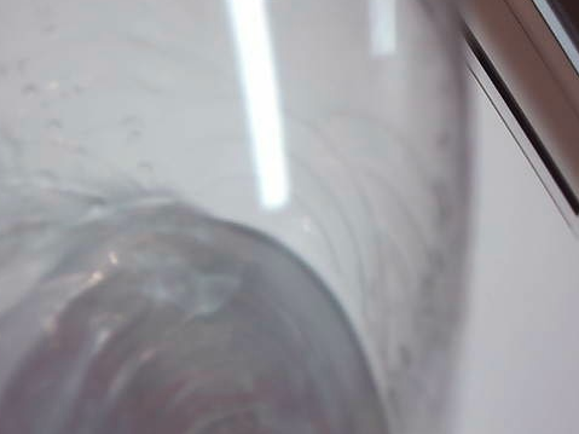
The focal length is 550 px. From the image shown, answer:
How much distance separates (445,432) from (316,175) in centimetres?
15.2

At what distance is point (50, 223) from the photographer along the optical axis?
20.6 centimetres

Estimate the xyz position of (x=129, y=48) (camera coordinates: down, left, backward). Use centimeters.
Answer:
(-7.8, 7.4, -24.9)

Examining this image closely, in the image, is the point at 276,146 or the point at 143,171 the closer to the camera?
the point at 143,171

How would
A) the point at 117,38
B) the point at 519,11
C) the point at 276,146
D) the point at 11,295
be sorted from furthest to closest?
the point at 519,11 > the point at 276,146 > the point at 117,38 > the point at 11,295

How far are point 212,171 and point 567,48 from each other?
1.365ft

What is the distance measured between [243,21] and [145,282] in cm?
15.5

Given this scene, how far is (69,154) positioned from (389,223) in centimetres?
18.0

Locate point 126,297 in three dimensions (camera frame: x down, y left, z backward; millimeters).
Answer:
(32, 65, -217)

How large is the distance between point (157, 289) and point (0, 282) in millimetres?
60

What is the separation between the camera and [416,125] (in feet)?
1.176

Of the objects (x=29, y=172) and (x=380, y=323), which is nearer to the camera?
(x=29, y=172)

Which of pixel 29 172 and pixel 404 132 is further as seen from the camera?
pixel 404 132

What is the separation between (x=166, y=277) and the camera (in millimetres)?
229

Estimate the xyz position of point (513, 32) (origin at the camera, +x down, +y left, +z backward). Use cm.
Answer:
(-15.6, -18.7, -46.9)

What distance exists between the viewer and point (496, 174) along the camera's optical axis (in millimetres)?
395

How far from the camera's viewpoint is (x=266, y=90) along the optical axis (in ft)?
0.959

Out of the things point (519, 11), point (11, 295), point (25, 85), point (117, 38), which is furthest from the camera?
point (519, 11)

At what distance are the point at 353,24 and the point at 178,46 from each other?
0.131 m

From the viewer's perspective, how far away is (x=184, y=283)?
0.234 meters

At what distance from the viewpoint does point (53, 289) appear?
0.659 feet

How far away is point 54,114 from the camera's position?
22.1 cm

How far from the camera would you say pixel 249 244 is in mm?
259
